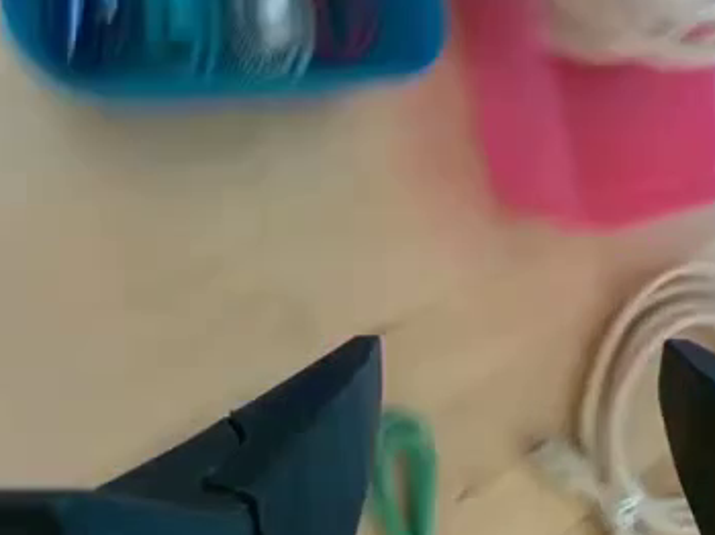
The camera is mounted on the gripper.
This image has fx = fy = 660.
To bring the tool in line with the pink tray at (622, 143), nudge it right.
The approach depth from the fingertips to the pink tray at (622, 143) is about 0.265 meters.
